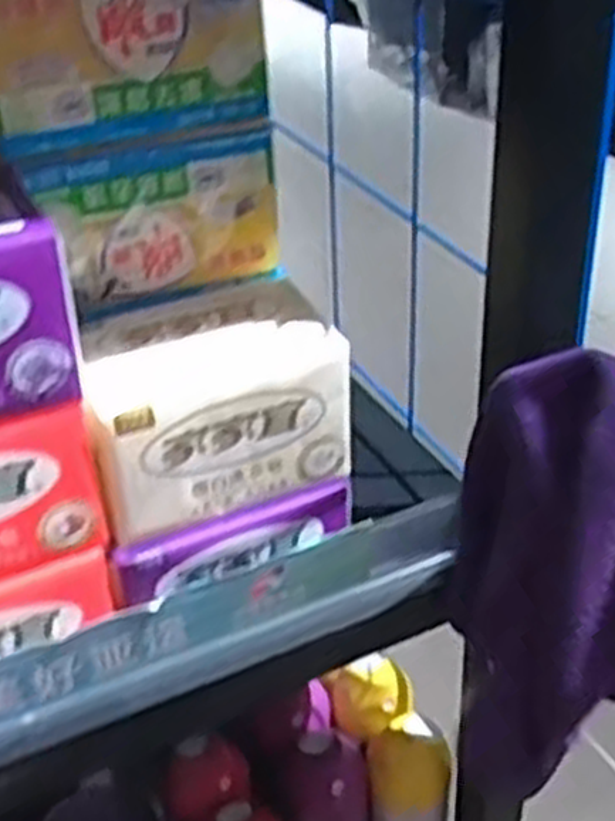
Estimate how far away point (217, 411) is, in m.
0.407
